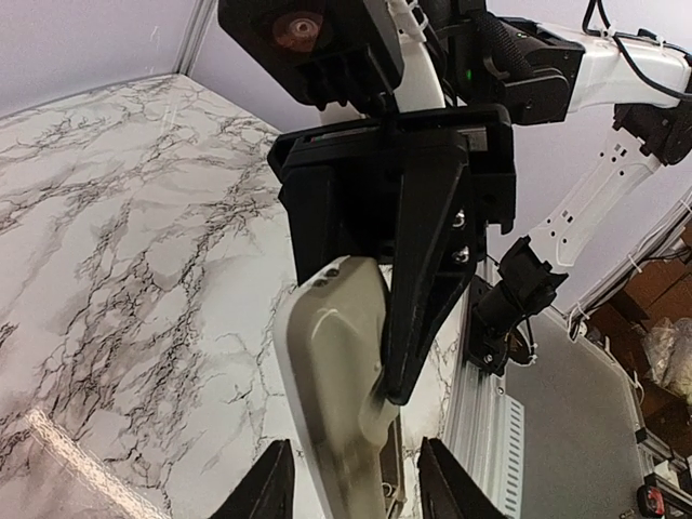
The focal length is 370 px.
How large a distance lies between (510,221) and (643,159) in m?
0.31

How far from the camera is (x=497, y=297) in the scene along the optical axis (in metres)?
0.48

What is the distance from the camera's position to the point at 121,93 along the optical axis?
0.49 metres

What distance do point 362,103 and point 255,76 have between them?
2.189 ft

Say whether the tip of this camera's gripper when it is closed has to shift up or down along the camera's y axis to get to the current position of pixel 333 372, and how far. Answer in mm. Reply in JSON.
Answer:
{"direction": "up", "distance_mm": 27}

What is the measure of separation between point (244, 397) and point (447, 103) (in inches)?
10.28

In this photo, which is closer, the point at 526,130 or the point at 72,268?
the point at 72,268

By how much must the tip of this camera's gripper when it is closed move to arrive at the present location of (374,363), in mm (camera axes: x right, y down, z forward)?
(5, -26, 6)

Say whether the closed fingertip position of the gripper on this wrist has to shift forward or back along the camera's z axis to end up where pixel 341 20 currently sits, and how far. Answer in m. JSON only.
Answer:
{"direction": "back", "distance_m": 0.021}

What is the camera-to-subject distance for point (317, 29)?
0.07 meters

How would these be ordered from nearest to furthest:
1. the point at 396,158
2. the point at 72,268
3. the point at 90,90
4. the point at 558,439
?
the point at 396,158
the point at 72,268
the point at 558,439
the point at 90,90

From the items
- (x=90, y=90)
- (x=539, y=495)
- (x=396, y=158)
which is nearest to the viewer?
(x=396, y=158)

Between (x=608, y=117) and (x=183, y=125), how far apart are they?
2.357ft

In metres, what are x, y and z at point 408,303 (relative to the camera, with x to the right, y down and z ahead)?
(0.016, 0.010, 0.103)

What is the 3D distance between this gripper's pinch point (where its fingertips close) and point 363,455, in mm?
10

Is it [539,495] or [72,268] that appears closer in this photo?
[72,268]

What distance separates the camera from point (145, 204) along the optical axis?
367 mm

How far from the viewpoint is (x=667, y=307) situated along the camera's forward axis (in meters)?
1.64

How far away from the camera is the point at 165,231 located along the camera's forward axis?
356 millimetres

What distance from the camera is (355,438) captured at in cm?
9.7

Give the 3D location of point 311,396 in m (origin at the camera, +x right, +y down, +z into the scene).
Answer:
(-0.010, 0.033, 0.088)

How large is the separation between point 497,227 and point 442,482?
2.190 ft

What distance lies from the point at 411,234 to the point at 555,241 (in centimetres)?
37.8

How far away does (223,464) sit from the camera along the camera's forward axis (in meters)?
0.23

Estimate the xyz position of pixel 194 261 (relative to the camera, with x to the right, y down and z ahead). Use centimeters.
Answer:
(-16.3, -0.6, 35.2)

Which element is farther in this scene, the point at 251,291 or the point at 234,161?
the point at 234,161

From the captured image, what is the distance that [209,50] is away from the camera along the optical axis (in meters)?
0.65
